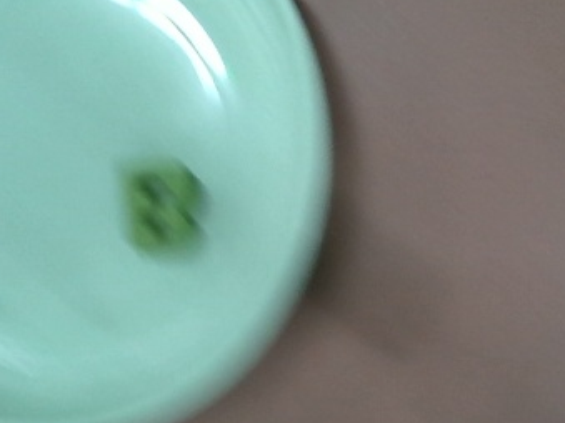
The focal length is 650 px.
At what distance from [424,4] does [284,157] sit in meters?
0.071

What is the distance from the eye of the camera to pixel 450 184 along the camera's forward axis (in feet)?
0.723

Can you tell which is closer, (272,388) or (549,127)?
(549,127)

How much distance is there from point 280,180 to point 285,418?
89 mm

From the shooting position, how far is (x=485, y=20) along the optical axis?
0.216 metres

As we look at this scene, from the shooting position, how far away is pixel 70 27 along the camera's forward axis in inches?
9.60

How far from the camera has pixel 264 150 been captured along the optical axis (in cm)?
22.6

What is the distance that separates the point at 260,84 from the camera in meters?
0.224

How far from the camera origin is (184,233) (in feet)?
0.768

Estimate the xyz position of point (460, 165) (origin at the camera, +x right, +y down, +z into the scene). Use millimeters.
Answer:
(62, -16, 219)

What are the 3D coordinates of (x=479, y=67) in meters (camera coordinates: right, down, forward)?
(0.067, -0.049, 0.217)

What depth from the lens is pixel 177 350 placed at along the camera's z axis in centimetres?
23.1

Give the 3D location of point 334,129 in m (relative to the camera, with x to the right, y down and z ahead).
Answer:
(0.018, -0.029, 0.229)

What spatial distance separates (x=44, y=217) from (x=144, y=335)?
5.7cm

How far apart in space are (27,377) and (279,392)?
0.298 ft

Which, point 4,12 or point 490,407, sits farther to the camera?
point 4,12

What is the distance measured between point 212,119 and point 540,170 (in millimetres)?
115

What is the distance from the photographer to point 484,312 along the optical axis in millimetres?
219

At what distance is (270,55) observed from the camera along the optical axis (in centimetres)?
22.1

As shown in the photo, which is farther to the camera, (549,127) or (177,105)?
(177,105)

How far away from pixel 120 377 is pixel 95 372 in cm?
1.0
